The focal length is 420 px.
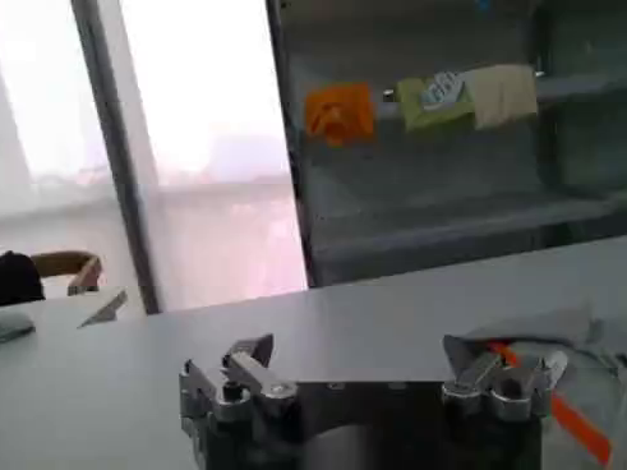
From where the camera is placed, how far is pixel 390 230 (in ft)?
4.083

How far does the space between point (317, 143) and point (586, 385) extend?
4.178 feet

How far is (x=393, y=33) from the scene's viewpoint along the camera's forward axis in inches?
57.93

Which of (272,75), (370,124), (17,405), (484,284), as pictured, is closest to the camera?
(17,405)

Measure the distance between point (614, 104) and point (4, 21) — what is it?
2.216m

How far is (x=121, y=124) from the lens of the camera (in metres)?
1.708

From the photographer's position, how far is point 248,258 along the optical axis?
1793 millimetres

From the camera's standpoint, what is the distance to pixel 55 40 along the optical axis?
166.2cm

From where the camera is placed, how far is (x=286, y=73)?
1.012 metres

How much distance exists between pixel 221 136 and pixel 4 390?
1.351m

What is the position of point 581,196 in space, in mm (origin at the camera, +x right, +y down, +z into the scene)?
(869, -126, 1317)

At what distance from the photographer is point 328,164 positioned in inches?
59.45

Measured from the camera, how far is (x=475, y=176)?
1540mm

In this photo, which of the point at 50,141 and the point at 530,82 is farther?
the point at 50,141

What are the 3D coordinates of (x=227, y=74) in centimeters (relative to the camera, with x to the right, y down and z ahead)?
(-33.1, -62.3, 166.1)

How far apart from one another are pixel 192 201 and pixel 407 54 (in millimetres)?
1009

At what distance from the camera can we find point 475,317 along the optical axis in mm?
462

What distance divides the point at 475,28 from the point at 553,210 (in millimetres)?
727

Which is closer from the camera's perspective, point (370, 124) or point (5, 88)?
point (370, 124)

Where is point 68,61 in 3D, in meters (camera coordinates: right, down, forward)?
(-0.948, -0.670, 1.675)

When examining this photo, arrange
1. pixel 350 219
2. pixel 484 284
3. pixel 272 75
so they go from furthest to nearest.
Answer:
1. pixel 272 75
2. pixel 350 219
3. pixel 484 284

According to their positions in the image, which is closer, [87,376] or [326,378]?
[326,378]

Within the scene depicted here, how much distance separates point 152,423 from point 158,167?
1516 mm
